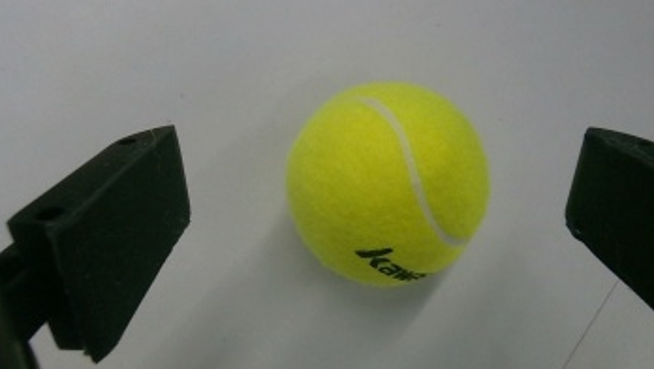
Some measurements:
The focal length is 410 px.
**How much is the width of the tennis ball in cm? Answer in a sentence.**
I'd estimate 5.9cm.

